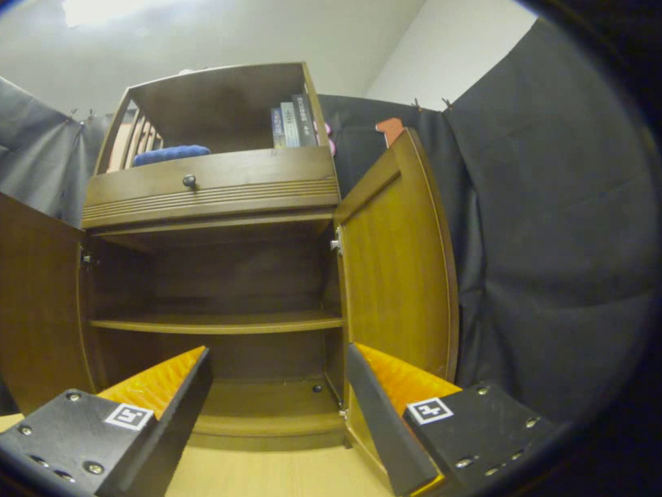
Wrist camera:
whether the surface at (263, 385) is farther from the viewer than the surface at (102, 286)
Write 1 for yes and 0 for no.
1
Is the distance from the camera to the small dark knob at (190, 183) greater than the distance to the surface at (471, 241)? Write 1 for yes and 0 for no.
0
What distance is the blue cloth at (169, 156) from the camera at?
From the viewpoint of this photo, the blue cloth at (169, 156) is 44.8 centimetres away.
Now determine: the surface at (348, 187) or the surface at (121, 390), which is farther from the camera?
In this photo, of the surface at (348, 187) and the surface at (121, 390), the more distant one is the surface at (348, 187).
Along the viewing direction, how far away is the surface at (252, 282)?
The depth of the surface at (252, 282) is 76.6 centimetres.
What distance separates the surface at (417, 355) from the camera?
Along the camera's viewing axis, the surface at (417, 355) is 22.0 centimetres out.
